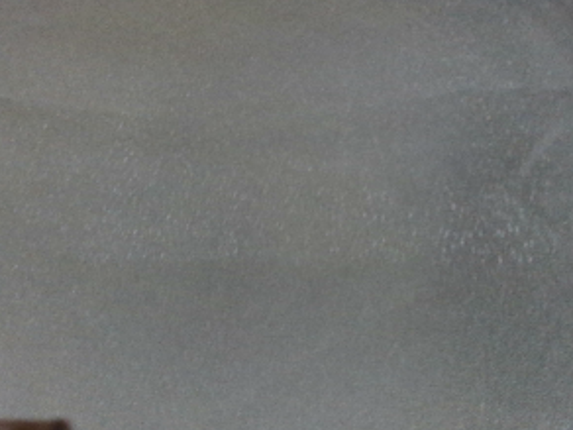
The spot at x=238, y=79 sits 26cm from the camera.
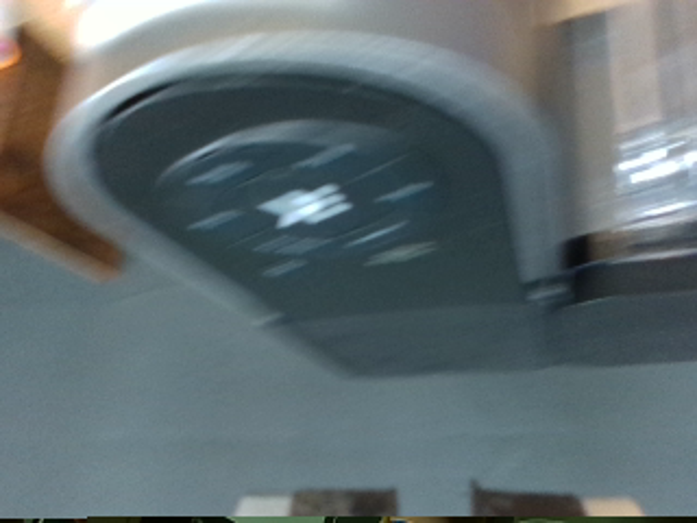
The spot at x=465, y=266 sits 22cm from the camera.
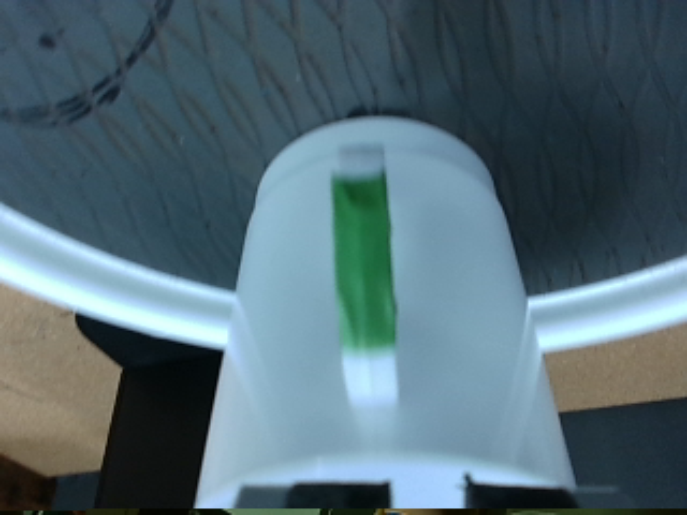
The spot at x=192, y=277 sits 20cm from the camera.
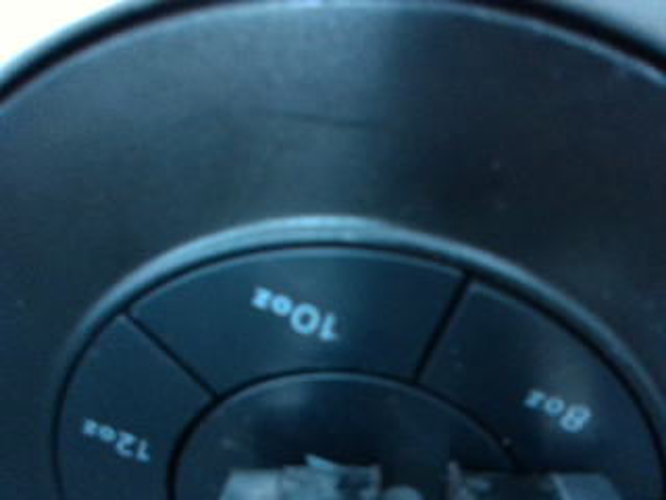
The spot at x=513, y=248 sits 5cm from the camera.
